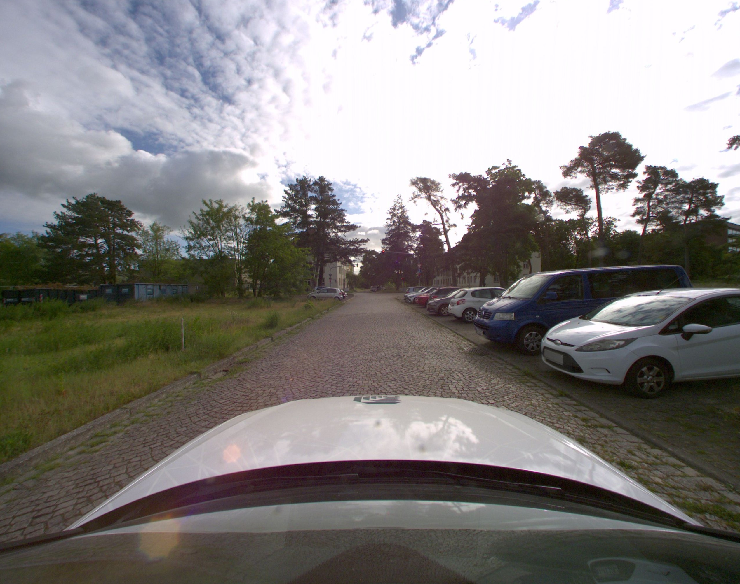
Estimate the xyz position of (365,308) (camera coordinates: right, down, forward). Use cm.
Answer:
(-31, 114, 1967)

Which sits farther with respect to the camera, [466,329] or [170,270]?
[170,270]

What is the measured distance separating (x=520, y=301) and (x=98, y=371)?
8441 mm

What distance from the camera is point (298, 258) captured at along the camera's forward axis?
2728cm

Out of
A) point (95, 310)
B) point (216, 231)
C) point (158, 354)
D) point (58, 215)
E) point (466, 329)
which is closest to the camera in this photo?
point (158, 354)

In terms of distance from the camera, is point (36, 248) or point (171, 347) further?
point (36, 248)

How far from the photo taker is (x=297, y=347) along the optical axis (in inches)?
293

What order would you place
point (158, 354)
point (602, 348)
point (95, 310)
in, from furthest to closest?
point (95, 310)
point (158, 354)
point (602, 348)

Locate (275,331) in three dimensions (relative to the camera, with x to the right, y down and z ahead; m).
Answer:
(-3.22, 1.31, 9.69)

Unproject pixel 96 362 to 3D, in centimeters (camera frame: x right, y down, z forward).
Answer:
(-508, 129, 534)

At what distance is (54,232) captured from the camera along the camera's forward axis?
4350cm

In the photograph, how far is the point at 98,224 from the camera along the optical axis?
49.1 m

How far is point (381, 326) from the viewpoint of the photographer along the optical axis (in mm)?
10900

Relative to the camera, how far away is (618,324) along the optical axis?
440 cm

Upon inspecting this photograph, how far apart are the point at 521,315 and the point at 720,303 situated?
2919mm

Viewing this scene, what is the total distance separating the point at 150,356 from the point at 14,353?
3.71 meters

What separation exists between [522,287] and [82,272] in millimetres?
77405

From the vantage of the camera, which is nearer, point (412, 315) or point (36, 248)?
point (412, 315)

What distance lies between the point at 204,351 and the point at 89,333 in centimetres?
384

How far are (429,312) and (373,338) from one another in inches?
355

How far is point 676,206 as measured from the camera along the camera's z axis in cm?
4590

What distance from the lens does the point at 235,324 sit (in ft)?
33.5

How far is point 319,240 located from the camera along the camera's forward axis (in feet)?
166
